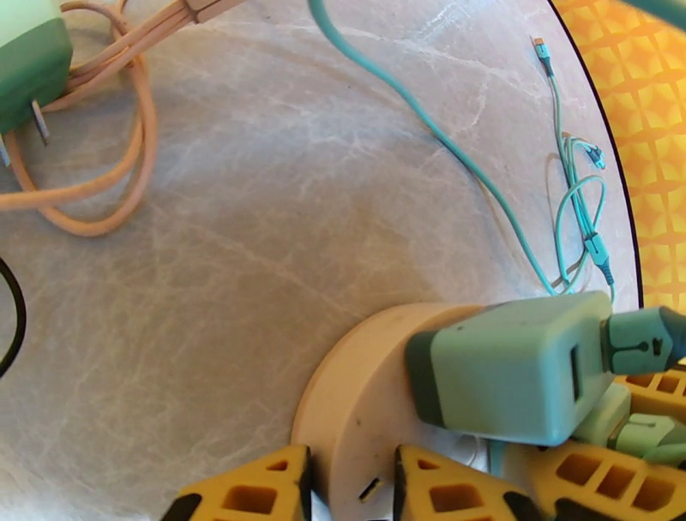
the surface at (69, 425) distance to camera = 69 millimetres
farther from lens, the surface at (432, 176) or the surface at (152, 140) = the surface at (432, 176)
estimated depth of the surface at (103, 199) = 80 millimetres
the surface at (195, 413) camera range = 91 millimetres
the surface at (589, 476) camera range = 61 millimetres
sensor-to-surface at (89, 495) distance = 68 millimetres
